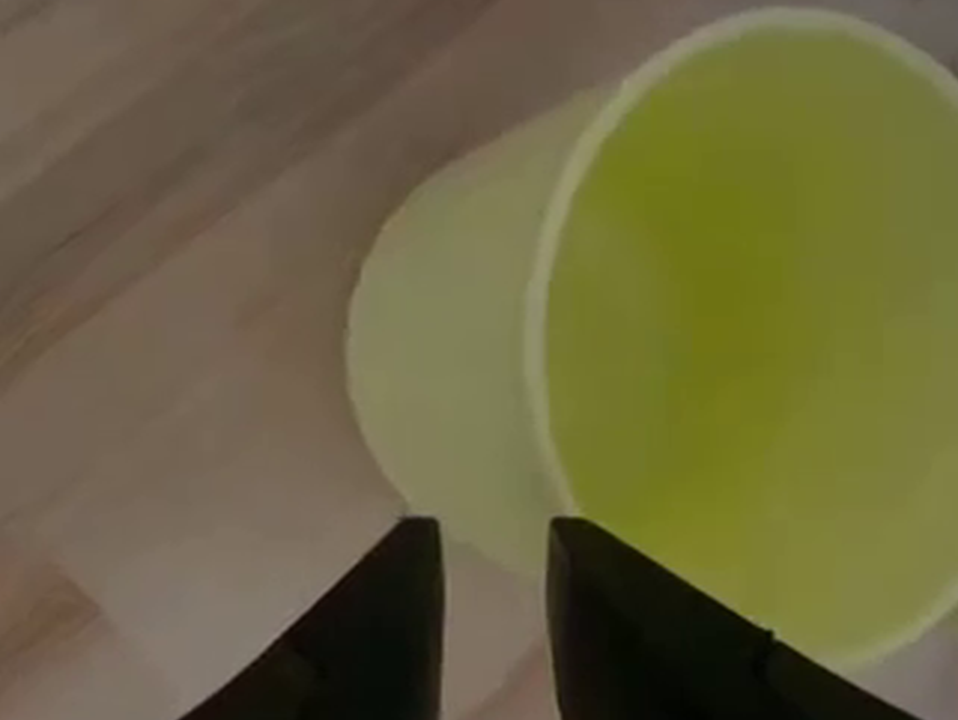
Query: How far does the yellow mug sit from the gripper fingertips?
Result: about 9.9cm
